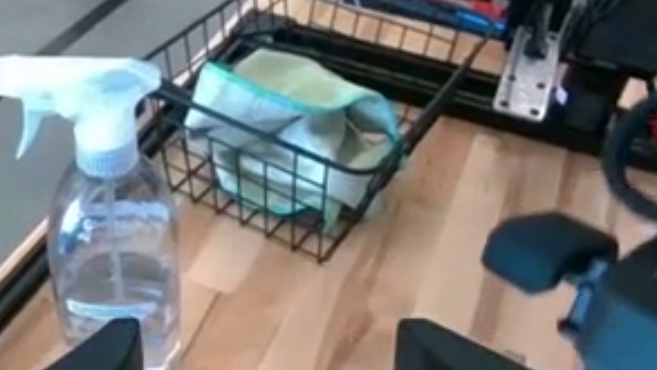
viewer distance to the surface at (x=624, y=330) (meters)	0.264
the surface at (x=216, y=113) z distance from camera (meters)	0.585
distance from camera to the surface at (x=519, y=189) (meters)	0.721
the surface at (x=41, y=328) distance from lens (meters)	0.518
